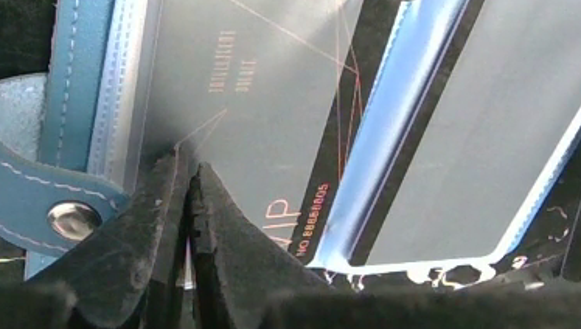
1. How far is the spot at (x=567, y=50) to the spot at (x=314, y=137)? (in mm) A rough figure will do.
A string stretched from the spot at (x=567, y=50) to the spot at (x=314, y=137) would measure 68 mm.
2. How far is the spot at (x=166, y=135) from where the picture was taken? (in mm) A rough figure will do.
The camera sees the spot at (x=166, y=135) at a depth of 144 mm.
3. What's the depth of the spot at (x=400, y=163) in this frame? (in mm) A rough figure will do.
Seen from the camera, the spot at (x=400, y=163) lies at a depth of 175 mm.
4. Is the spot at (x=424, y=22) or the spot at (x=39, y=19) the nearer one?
Of the spot at (x=424, y=22) and the spot at (x=39, y=19), the one in front from the camera's view is the spot at (x=39, y=19).
